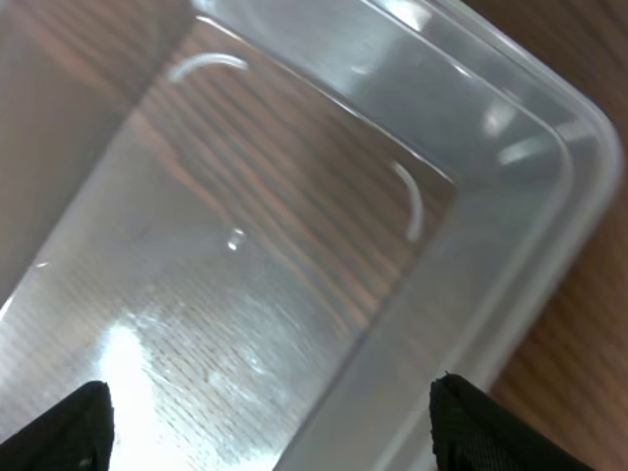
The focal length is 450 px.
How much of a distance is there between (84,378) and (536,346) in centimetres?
23.1

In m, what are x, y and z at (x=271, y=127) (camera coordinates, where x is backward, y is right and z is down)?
(-0.227, -0.022, -0.054)

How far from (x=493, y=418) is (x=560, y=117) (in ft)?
0.676

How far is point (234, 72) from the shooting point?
226 mm

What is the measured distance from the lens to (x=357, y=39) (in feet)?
0.751

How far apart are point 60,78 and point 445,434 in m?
0.236

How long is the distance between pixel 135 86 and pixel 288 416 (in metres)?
0.184

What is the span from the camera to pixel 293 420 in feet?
0.746

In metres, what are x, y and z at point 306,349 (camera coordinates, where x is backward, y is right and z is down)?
(-0.228, -0.004, 0.058)

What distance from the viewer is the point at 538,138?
23.4 cm

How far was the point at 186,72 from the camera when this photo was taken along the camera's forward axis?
0.738ft

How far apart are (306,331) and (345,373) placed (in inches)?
1.14

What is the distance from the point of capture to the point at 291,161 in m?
0.227

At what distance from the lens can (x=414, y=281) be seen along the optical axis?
231 mm

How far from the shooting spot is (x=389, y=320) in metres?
0.230

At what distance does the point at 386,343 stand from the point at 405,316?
0.017 metres

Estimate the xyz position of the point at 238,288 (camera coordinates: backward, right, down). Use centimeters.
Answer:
(-22.6, -3.9, 2.7)

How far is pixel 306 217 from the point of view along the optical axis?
0.747ft
